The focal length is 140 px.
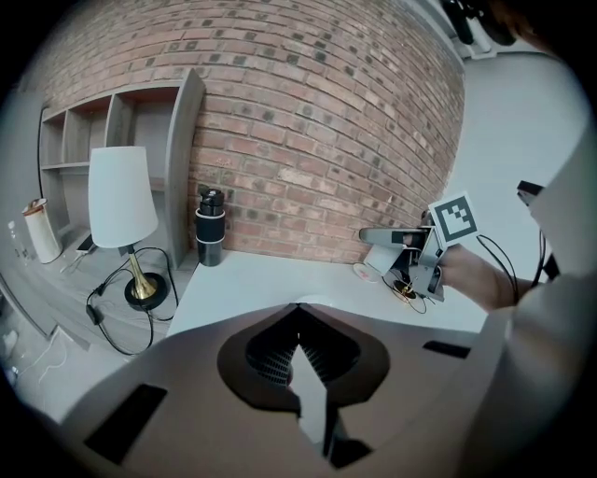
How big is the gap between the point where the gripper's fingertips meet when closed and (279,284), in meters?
0.40

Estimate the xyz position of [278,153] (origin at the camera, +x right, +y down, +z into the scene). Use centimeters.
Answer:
(-6.1, -28.1, 43.3)

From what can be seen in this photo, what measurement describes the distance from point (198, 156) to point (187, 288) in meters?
0.42

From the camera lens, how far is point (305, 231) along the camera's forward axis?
598mm

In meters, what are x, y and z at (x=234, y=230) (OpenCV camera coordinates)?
(-0.244, -0.026, 0.527)

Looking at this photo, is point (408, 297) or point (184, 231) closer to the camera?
point (184, 231)

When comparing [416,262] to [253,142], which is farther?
[253,142]

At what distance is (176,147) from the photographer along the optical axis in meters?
0.27

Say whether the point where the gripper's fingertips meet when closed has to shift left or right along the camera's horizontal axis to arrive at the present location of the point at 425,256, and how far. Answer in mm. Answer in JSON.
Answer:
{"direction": "right", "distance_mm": 177}

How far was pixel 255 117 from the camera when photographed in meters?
0.36

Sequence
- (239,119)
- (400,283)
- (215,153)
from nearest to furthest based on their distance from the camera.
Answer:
(239,119) → (215,153) → (400,283)

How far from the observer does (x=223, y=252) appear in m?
0.53

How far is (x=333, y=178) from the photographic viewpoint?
51.3 cm

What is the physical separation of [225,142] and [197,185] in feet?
0.58

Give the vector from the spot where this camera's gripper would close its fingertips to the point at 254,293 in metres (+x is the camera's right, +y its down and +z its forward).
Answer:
(-0.140, 0.123, 0.300)

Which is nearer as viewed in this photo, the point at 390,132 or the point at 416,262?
the point at 416,262

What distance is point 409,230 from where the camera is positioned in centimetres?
17.9

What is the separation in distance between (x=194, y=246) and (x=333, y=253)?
638 mm

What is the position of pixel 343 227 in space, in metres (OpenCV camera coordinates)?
(0.217, -0.044, 0.630)

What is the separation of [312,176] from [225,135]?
0.33m

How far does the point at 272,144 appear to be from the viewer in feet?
1.37

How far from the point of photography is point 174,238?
0.37m

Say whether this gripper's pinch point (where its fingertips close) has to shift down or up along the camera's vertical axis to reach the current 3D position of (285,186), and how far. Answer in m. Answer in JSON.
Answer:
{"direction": "up", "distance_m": 0.237}

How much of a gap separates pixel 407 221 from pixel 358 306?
60.4cm

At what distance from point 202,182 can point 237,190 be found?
127 millimetres

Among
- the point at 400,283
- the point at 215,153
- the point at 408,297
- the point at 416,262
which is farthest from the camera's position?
the point at 400,283

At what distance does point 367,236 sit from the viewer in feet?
0.75
